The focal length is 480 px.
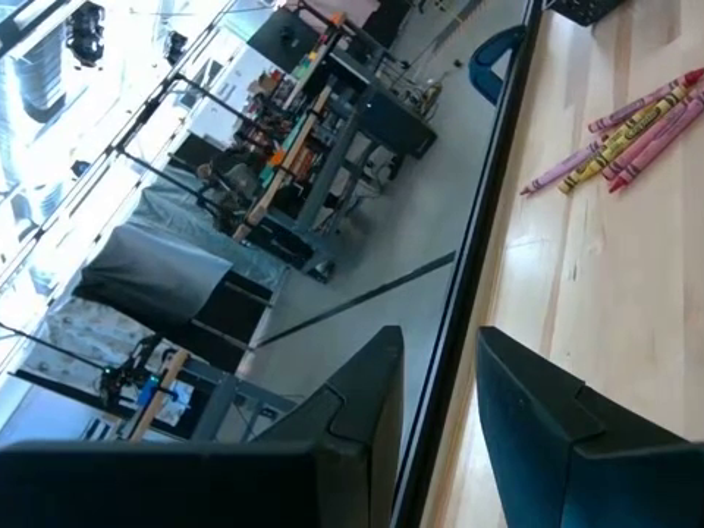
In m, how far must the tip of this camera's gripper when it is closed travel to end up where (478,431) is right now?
0.249

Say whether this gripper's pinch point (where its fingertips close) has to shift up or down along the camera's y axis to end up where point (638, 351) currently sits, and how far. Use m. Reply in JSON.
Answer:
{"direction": "down", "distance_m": 0.028}

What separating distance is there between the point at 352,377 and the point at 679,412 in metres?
0.212

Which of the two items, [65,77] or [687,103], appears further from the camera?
[65,77]

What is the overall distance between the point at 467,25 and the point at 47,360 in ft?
13.399

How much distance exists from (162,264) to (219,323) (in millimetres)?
829

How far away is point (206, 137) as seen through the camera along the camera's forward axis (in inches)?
139.86

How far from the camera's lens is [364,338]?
9.554 ft

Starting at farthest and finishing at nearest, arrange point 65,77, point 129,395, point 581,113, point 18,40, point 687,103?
1. point 65,77
2. point 18,40
3. point 129,395
4. point 581,113
5. point 687,103

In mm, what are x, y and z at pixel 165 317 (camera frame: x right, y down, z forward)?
(-1045, 303, 2791)

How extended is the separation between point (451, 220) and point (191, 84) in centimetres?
228.7

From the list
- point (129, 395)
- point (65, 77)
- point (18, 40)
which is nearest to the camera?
point (129, 395)

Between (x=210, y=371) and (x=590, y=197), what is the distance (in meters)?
2.102

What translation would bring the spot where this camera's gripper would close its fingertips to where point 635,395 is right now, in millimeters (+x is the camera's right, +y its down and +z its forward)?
(128, 49, 127)

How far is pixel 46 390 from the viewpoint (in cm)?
272.7

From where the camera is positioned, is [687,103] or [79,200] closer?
[687,103]

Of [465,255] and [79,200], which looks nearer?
[465,255]

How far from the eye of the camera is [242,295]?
141.46 inches

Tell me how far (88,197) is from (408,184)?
7.903 ft

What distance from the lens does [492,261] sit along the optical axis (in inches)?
16.57

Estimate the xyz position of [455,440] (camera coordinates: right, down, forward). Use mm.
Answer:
(76, 130, 342)

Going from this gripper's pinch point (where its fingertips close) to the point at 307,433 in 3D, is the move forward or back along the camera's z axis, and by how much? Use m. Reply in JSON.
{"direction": "back", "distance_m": 0.048}

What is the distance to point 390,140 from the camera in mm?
3618

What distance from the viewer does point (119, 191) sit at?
3793 mm

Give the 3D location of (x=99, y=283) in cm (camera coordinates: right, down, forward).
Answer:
(-132.8, 10.5, 264.5)

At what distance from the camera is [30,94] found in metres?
3.562

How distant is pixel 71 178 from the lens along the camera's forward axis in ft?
12.722
